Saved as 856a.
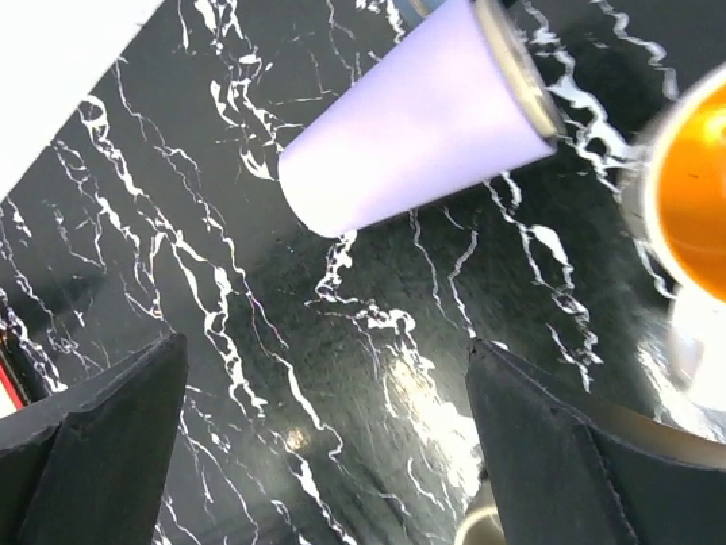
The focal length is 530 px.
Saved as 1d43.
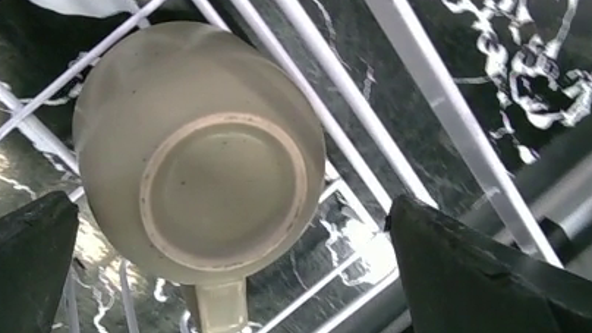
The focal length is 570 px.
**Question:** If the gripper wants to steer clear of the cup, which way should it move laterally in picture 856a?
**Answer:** Left.

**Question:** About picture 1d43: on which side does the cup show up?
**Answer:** Left.

